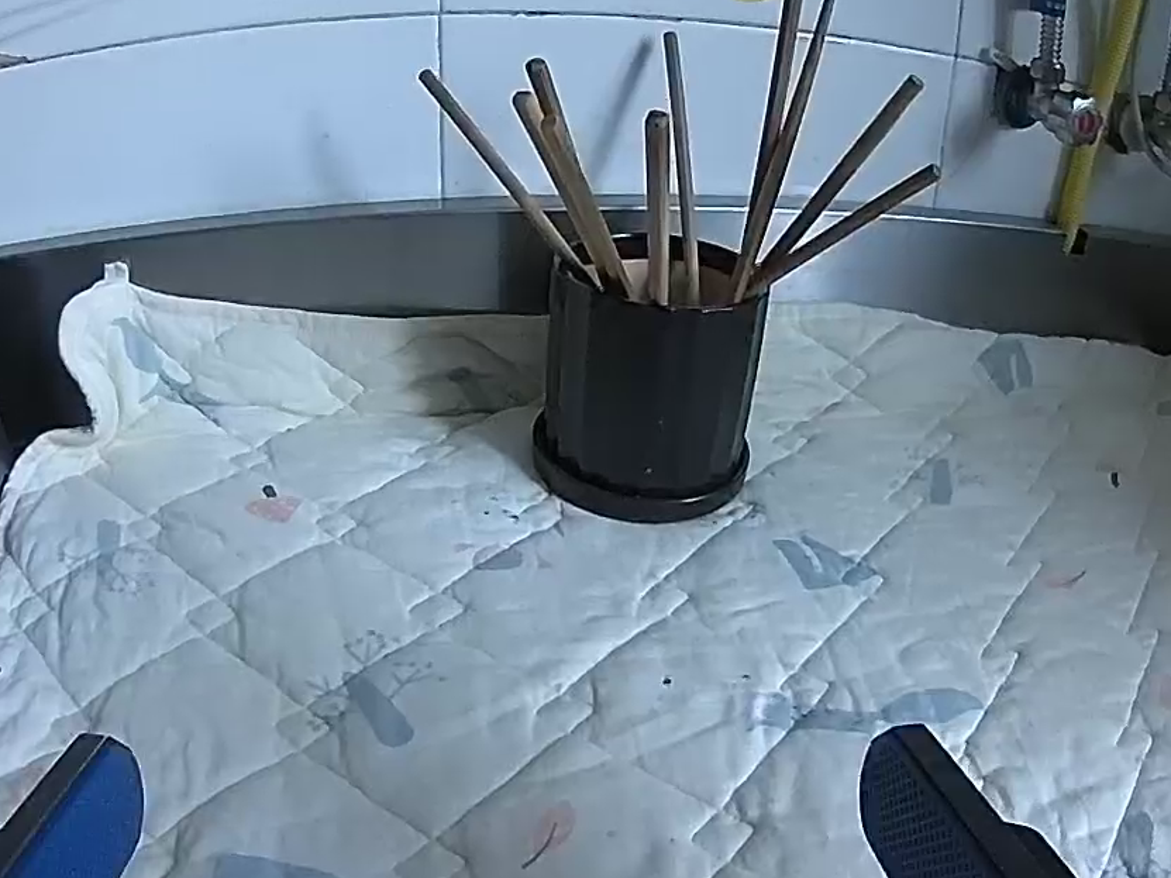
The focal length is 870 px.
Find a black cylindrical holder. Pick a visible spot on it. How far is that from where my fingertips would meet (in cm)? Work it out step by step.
Where the fingertips would meet: at (495, 708), depth ≈ 13.1 cm
Black cylindrical holder: at (640, 434), depth ≈ 39.8 cm
Forward = object depth − fingertip depth = 39.8 − 13.1 = 26.7 cm
Right of the fingertips ≈ 6.6 cm
Down from the fingertips ≈ -5.6 cm
Straight-line distance = √(forward² + right² + down²) = √(26.7² + 6.6² + (-5.6)²) = 28.1 cm
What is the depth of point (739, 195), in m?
0.500
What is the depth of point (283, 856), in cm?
26.0
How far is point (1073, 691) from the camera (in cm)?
31.0
